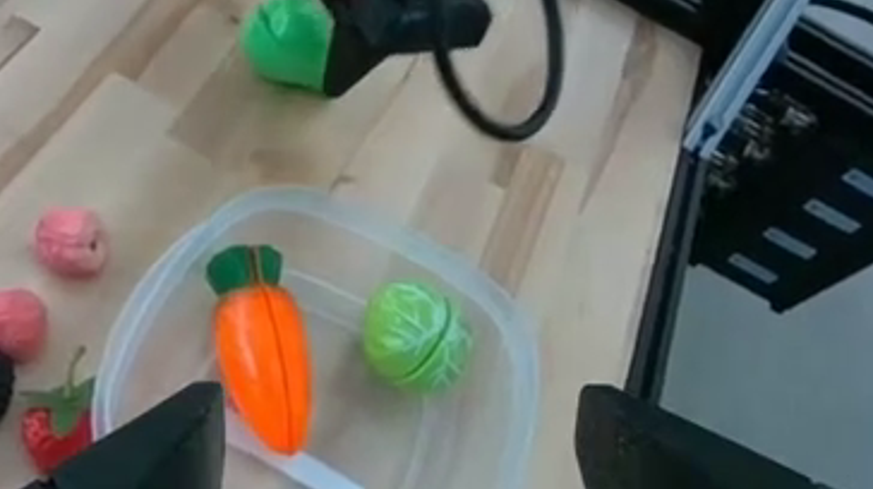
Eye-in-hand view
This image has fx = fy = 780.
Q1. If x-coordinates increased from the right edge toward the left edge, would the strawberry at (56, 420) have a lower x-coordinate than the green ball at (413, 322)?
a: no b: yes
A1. a

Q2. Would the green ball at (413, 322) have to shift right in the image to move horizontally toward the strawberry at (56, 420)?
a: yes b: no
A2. b

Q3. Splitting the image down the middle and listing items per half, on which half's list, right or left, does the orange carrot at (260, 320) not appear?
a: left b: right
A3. b

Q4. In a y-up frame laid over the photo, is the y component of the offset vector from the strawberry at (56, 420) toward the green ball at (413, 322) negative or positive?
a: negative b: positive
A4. b

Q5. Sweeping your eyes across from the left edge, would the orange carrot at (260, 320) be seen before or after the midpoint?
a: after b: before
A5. b

